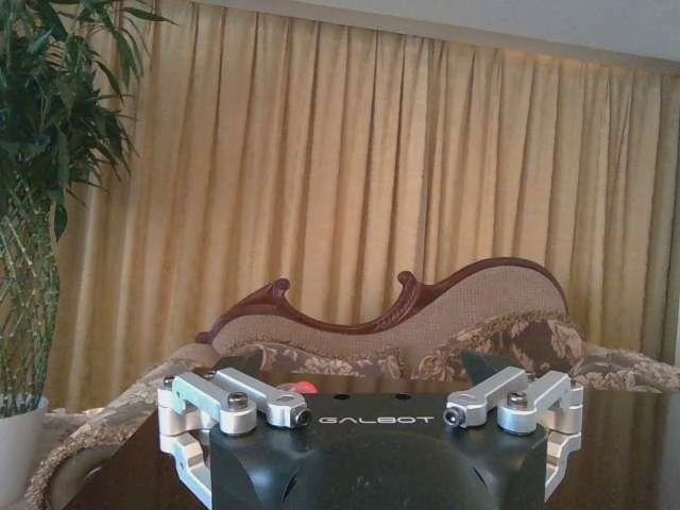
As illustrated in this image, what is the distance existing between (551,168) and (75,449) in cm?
268.2

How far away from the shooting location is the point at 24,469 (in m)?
1.594

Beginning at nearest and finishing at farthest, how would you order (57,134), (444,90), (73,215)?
(57,134) → (73,215) → (444,90)

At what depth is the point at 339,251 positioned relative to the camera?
7.806 ft

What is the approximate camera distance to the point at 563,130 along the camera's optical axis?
8.439 feet

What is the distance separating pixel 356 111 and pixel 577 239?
5.162 ft

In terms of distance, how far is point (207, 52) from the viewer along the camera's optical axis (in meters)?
2.289

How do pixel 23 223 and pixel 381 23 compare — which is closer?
pixel 23 223

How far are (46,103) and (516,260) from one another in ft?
6.648

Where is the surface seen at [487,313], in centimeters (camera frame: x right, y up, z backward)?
(64.2, -23.6, -184.3)

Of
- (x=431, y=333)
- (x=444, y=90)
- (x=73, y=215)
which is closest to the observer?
(x=431, y=333)

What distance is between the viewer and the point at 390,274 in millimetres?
2383

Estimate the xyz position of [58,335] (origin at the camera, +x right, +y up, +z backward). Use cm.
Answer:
(-145.2, -38.5, -213.2)

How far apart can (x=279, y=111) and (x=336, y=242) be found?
803 mm

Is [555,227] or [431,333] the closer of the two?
[431,333]

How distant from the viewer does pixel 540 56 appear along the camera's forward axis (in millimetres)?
2556

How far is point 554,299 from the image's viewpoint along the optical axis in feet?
6.347

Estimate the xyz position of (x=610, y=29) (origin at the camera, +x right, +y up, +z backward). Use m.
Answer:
(1.349, 1.161, -2.082)

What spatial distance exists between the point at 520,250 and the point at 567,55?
47.99 inches

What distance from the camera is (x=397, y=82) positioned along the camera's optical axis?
2407mm

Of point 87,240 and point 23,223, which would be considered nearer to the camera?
point 23,223

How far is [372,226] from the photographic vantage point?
2378mm

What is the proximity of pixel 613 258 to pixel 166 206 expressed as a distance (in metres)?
2.714
